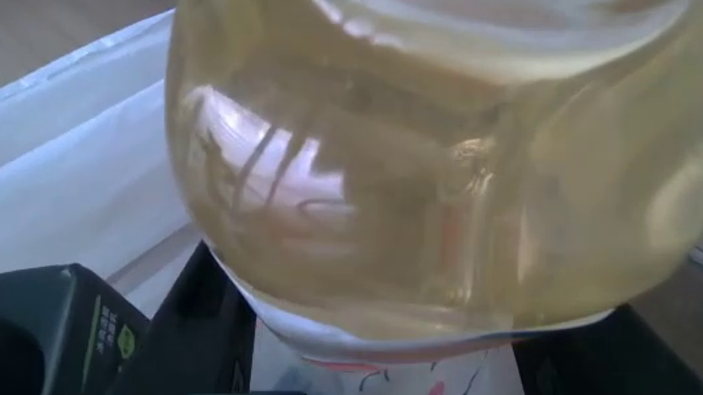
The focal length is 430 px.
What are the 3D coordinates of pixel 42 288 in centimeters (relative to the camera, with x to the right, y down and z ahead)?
(-7.1, 2.1, 9.5)

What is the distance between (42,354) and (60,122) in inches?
4.69

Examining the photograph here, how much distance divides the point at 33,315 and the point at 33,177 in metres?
0.099

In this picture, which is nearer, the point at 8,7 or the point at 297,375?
the point at 297,375

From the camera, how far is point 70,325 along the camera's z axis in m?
0.092

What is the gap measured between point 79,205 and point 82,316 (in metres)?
0.098

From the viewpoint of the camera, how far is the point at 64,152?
168mm

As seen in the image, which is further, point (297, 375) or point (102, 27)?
point (102, 27)

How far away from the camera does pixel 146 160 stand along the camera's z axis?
0.185 m

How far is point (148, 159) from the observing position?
186 millimetres

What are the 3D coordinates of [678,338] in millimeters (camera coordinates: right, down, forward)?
(138, 60, 184)

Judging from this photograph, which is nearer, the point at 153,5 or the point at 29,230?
the point at 29,230

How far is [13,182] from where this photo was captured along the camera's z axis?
0.162 metres

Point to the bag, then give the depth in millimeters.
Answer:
(56, 182), 169 millimeters

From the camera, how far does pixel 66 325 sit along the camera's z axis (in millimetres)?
91

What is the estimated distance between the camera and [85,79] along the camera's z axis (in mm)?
176

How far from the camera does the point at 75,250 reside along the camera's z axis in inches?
7.13

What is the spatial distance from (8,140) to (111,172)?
0.040m
